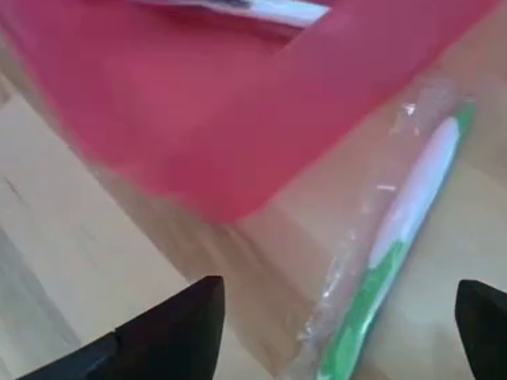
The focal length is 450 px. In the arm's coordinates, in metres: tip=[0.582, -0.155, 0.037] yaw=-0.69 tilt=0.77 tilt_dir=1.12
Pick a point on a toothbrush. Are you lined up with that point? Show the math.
Toothbrush: at (414, 199)
Going straight down, the gripper lands at: (359, 322)
Gap right in the picture ~ 0.022 m
Gap up in the picture ~ 0.043 m
Picture right, in the arm's axes = (cos(yaw), sin(yaw)) = (cos(-0.69), sin(-0.69)) = (0.771, -0.637)
Picture up, in the arm's axes = (-sin(yaw), cos(yaw)) = (0.637, 0.771)
Move = gap right * picture right + gap up * picture up = 0.022 * (0.771, -0.637) + 0.043 * (0.637, 0.771) = (0.044, 0.019) m
New position = tip + move = (0.582, -0.155) + (0.044, 0.019) = (0.626, -0.136) m
Length of the move = sqrt(0.044**2 + 0.019**2) = 0.048 m
Lined up (within 0.02 m)? 0.048 >= 0.02, so no
